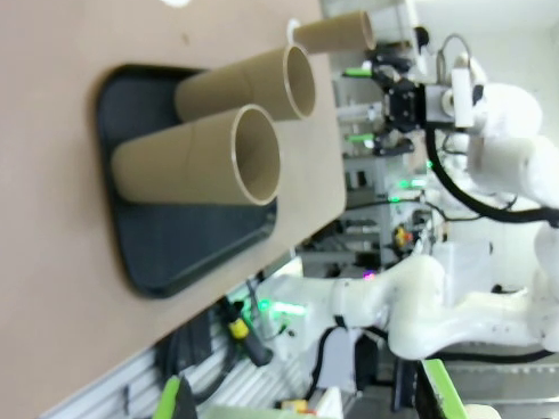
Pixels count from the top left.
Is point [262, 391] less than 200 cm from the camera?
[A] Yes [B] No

[A]

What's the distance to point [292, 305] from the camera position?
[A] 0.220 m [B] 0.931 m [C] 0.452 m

[B]

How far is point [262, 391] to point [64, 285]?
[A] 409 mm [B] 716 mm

[B]

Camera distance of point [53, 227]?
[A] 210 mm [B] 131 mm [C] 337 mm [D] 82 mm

[C]

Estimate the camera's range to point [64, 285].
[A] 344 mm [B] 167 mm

[A]

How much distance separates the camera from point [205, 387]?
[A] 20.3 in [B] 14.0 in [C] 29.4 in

[C]

